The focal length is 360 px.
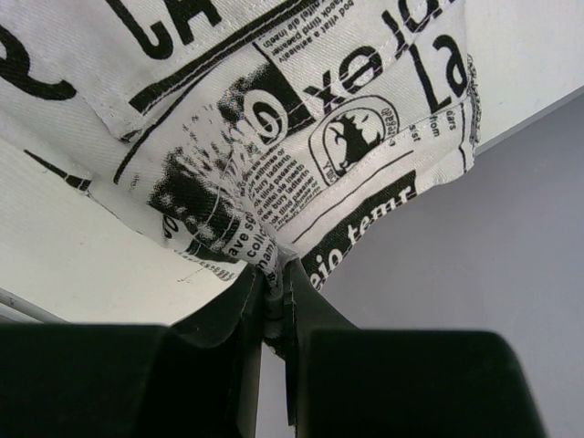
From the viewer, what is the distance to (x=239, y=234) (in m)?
0.139

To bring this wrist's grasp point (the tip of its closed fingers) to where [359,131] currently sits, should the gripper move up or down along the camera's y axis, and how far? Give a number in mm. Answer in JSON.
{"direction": "up", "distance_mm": 63}

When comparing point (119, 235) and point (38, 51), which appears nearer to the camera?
point (38, 51)

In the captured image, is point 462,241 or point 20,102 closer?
point 20,102

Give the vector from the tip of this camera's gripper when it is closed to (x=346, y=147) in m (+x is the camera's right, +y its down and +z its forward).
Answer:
(0.033, -0.055, 0.029)

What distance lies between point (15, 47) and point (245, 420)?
0.148m

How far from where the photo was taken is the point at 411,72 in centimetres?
17.3

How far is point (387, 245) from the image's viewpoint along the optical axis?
26.2cm

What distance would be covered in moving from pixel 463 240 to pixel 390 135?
0.110 meters

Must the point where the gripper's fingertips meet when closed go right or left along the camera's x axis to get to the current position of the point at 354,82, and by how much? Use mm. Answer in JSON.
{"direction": "right", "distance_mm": 35}

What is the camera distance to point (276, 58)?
15.0 cm

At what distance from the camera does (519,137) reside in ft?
0.805

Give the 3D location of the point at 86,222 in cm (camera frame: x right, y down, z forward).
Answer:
(-11.6, -0.1, 20.0)

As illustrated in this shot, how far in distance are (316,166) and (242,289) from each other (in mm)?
88

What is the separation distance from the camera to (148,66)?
141 mm

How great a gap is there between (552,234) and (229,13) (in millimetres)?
236

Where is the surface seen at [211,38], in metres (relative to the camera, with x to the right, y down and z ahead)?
(-0.032, -0.074, 0.141)

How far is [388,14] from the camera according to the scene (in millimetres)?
156

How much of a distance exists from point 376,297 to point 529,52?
0.177m

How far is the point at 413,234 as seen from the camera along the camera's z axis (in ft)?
0.847

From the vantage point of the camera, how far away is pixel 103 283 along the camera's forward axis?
0.754 ft

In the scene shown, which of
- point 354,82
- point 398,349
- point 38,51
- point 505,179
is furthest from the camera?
point 505,179

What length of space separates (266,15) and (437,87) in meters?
0.095

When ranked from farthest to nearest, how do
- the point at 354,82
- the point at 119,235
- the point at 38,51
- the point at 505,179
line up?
1. the point at 505,179
2. the point at 119,235
3. the point at 354,82
4. the point at 38,51

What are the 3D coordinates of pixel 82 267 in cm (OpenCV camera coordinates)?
(-12.9, 2.7, 21.8)

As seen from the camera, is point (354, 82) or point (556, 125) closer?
point (354, 82)

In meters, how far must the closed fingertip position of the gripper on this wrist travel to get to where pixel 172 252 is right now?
0.104
